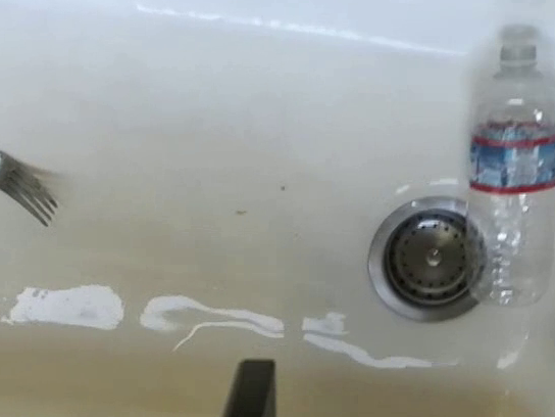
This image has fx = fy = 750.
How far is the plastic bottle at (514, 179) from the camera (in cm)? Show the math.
Actual span ≈ 21.3 cm
Edges: (506, 305), (524, 25)
Span in pixels = sqrt((524 - 506)^2 + (305 - 25)^2) = 281 px
Distance = focal length * actual span / span in pixels = 750 * 21.3 / 281 = 56.9 cm
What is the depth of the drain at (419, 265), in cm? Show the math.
Actual span ≈ 10.7 cm
Edges: (413, 201), (426, 321)
Span in pixels = sqrt((426 - 413)^2 + (321 - 201)^2) = 121 px
Distance = focal length * actual span / span in pixels = 750 * 10.7 / 121 = 66.3 cm
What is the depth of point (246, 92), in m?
0.565
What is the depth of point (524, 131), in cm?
53.2
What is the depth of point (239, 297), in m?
0.638
